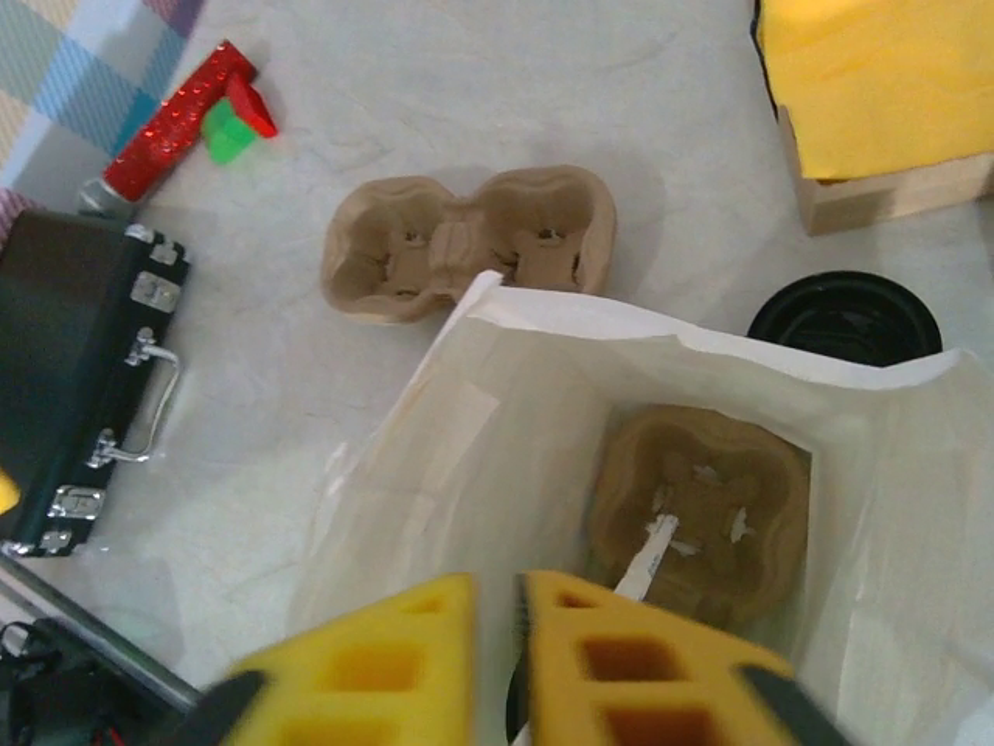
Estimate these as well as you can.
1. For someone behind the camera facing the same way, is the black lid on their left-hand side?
No
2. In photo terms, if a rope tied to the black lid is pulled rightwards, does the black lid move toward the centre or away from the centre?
Away from the centre
